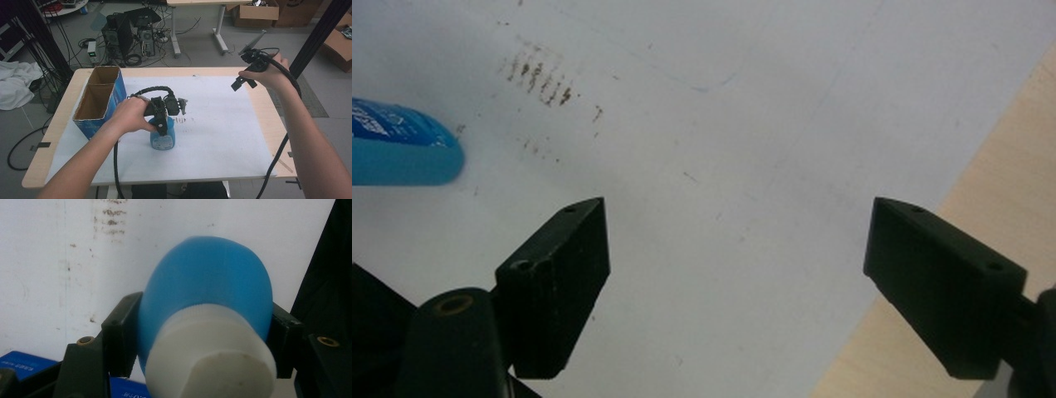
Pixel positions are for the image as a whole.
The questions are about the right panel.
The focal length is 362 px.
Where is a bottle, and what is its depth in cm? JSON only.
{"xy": [402, 153], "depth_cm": 26.1}
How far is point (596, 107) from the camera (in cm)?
31.1
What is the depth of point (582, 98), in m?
0.312
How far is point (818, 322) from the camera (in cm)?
29.4
